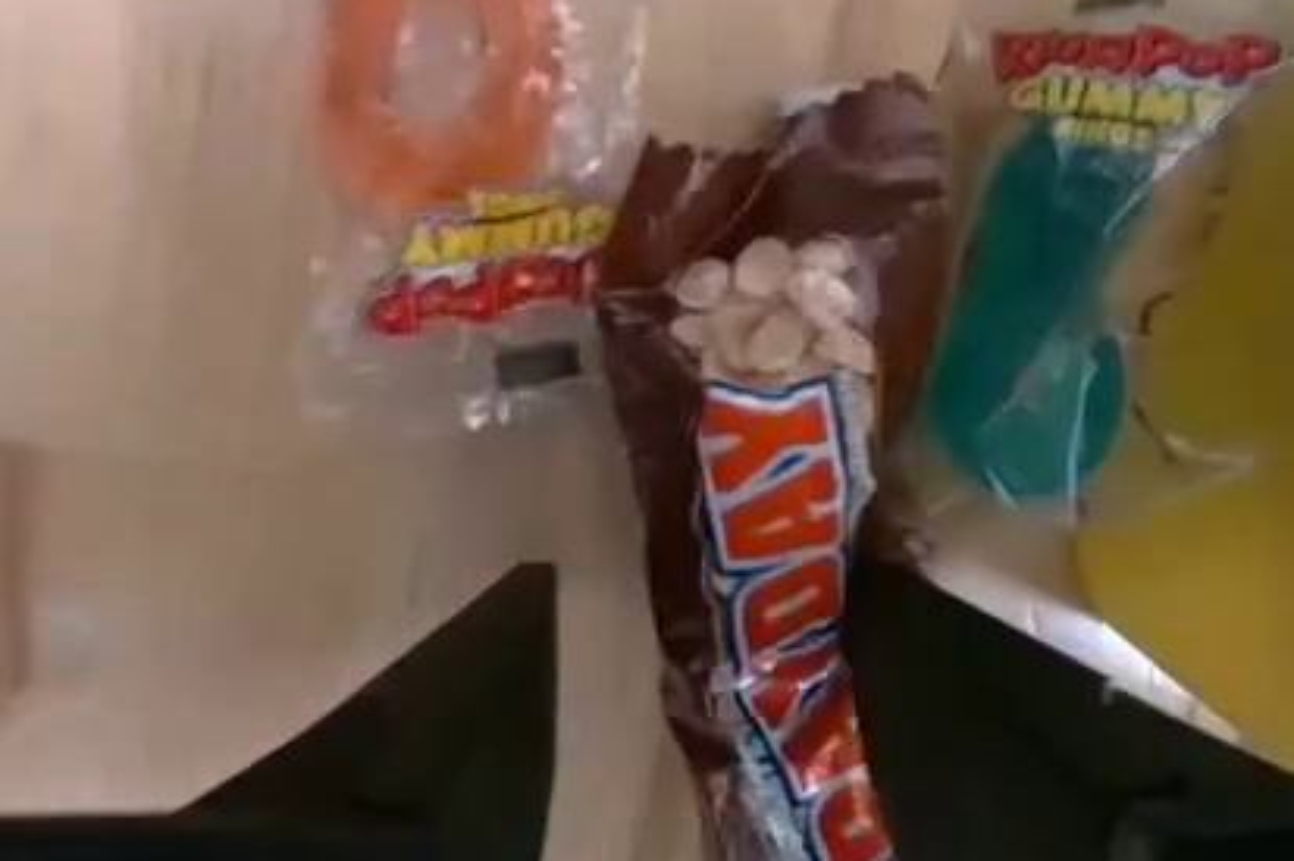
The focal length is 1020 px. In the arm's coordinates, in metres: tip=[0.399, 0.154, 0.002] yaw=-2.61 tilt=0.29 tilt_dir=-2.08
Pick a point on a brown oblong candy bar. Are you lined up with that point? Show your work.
Brown oblong candy bar: at (775, 587)
Going straight down, the gripper lands at: (719, 602)
Offset right in the picture ≈ 0.000 m
Offset up in the picture ≈ 0.007 m
Picture right, in the arm's axes = (cos(yaw), sin(yaw)) = (cos(-2.61), sin(-2.61)) = (-0.862, -0.507)
Picture up, in the arm's axes = (-sin(yaw), cos(yaw)) = (0.507, -0.862)
Move = offset right · picture right + offset up · picture up = 0.000 · (-0.862, -0.507) + 0.007 · (0.507, -0.862) = (0.004, -0.006) m
Target = tip + move = (0.399, 0.154) + (0.004, -0.006) = (0.403, 0.148) m
Length of the move = √(0.004² + (-0.006)²) = 0.007 m
Lined up (within 0.02 m)? 0.007 < 0.02, so yes
